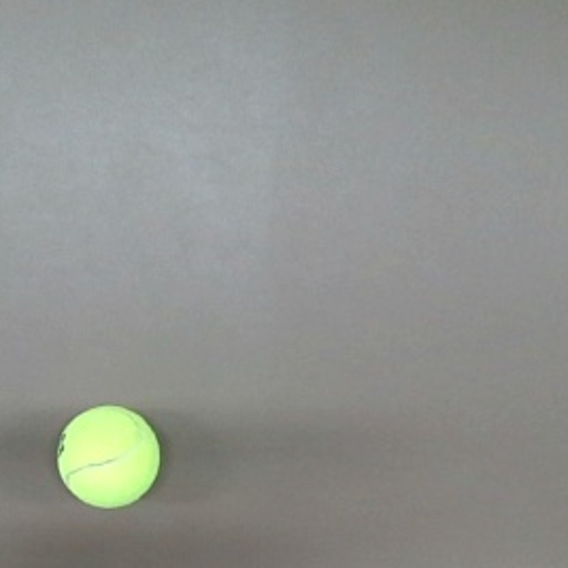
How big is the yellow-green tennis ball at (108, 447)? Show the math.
Actual size: about 6.2 cm
Opposite edges: (108, 407), (108, 507)
Size in pixels = 507 - 407 = 100 px
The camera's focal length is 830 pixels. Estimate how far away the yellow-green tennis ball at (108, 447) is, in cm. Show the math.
Distance from the camera = focal length * actual size / size in pixels = 830 * 6.2 / 100 = 51.5 cm
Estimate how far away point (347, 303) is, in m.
0.548
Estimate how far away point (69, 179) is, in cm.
52.8
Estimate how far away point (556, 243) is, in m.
0.548
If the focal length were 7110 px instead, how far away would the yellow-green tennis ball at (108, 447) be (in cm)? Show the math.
Distance from the camera = focal length * actual size / size in pixels = 7110 * 6.2 / 100 = 440.8 cm
